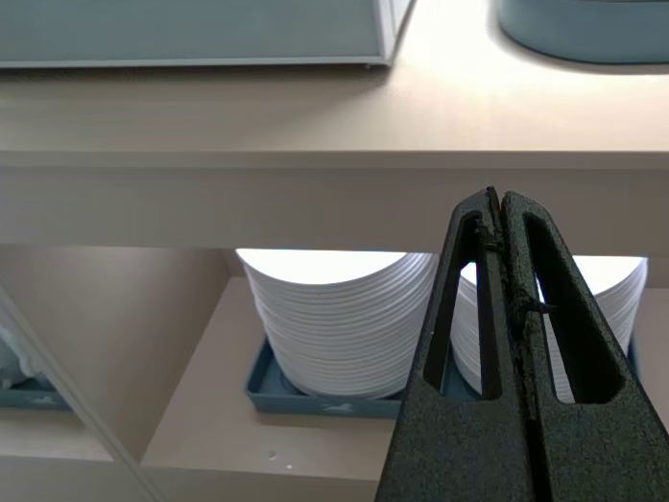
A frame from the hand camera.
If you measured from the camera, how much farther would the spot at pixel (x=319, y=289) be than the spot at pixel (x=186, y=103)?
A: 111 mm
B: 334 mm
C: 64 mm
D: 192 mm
D
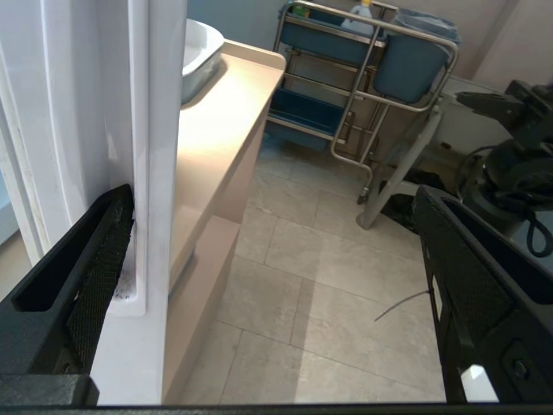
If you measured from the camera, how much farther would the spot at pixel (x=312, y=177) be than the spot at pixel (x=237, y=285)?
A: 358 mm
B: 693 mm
B
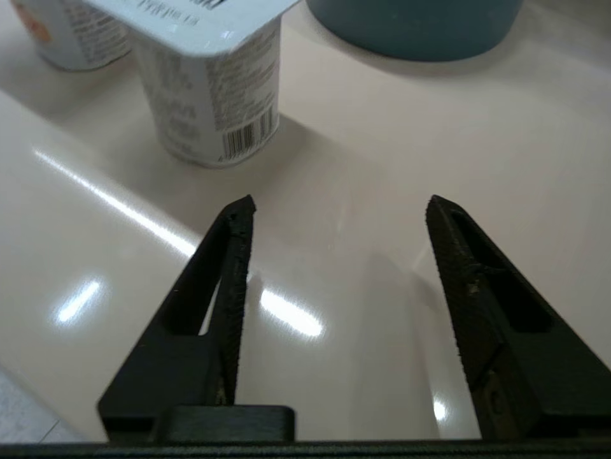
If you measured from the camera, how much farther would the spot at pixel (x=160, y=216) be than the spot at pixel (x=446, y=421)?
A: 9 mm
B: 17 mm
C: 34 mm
C
